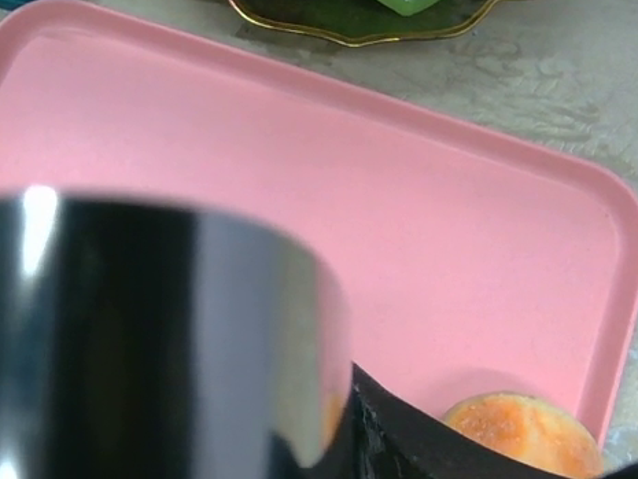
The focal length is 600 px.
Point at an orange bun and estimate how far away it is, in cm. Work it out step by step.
Pixel: (523, 431)
Edge pixels: (462, 400), (602, 460)
Span in the image = √((602 − 462)² + (460 − 400)²) = 152 px
Real span ≈ 5.1 cm
Distance = focal length × real span / span in the image = 600 × 5.1 / 152 = 20.1 cm
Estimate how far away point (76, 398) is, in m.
0.064
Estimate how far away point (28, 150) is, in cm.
27.5
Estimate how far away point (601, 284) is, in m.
0.247
